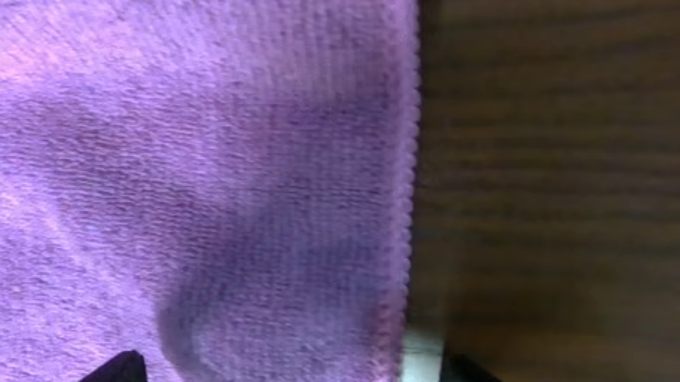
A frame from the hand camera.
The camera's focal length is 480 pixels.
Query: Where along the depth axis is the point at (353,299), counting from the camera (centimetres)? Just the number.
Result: 9.7
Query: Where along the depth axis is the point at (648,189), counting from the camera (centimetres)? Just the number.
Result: 8.5
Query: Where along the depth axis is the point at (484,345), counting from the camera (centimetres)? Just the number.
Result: 9.5
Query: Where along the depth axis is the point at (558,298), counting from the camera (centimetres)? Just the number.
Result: 9.0
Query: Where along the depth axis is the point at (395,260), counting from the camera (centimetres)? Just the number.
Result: 9.4
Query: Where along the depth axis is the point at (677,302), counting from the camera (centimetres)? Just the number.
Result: 8.7
